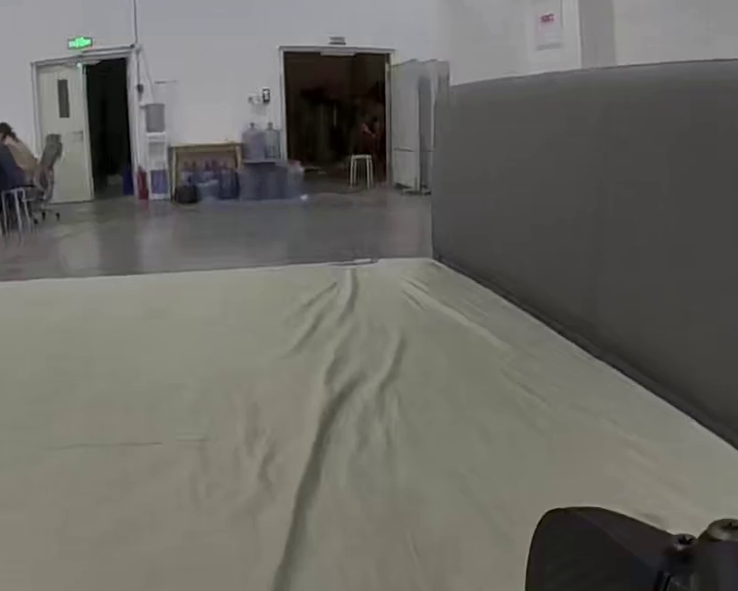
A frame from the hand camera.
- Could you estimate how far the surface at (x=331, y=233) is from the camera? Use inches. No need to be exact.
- The camera is separated from the surface at (x=331, y=233) by 182 in.
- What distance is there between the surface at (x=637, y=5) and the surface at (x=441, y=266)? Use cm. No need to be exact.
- The surface at (x=441, y=266) lies at a distance from the surface at (x=637, y=5) of about 748 cm.
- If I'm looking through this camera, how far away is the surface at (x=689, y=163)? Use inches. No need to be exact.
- In camera coordinates, the surface at (x=689, y=163) has a depth of 26 in.
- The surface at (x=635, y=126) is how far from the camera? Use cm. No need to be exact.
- The z-distance from the camera to the surface at (x=635, y=126) is 74 cm.
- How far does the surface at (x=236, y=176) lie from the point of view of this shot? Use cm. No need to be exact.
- The distance between the lens and the surface at (x=236, y=176) is 623 cm.
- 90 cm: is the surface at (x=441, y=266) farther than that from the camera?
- Yes
